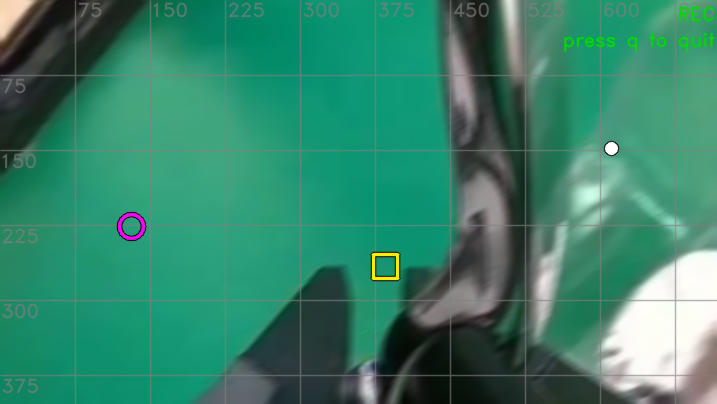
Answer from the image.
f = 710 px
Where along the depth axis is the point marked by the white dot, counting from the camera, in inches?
10.0 inches
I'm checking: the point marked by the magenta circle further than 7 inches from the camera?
yes
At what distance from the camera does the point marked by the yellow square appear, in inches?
11.3 inches
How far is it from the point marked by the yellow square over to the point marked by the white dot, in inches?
3.8 inches
